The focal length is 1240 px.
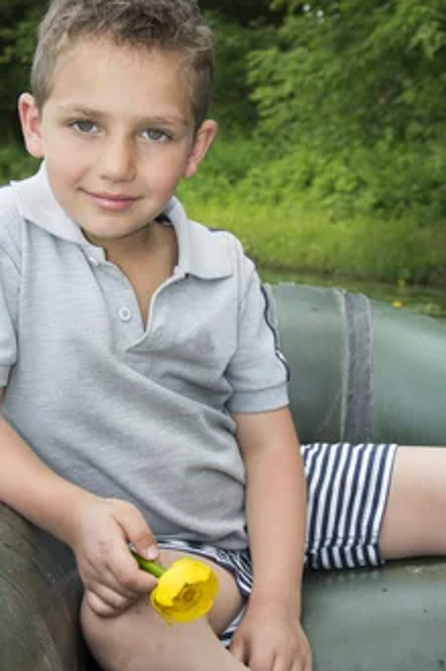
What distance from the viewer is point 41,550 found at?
4.19 ft

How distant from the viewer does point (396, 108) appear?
26.9 feet

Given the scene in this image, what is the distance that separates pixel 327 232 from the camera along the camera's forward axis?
9.27 metres

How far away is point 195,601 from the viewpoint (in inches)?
41.3

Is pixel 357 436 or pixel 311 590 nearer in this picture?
pixel 311 590

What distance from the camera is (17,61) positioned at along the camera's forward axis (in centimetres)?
1568

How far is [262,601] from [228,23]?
14.3 metres

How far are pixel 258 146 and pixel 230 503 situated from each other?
11.6 meters

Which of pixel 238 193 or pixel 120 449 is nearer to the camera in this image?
pixel 120 449

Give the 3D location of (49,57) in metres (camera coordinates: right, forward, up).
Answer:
(-0.20, 1.42, 0.32)

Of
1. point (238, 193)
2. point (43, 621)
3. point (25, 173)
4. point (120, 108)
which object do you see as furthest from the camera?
point (25, 173)

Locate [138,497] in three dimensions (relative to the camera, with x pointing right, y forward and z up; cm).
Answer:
(-10, 142, -19)

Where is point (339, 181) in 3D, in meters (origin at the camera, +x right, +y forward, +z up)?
(1.03, 11.09, 1.36)

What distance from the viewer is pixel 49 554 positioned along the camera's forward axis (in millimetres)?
1287

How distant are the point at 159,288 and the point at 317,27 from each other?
23.2 feet

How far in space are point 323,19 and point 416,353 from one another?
6765 millimetres

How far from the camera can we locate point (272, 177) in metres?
11.9

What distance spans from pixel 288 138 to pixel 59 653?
1171cm

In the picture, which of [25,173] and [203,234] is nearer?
[203,234]

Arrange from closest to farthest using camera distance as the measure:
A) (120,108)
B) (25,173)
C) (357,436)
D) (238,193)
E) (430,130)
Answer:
1. (120,108)
2. (357,436)
3. (430,130)
4. (238,193)
5. (25,173)

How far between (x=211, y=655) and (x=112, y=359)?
37 cm

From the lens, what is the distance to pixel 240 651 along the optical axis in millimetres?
1327

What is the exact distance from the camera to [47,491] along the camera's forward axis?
1268 mm
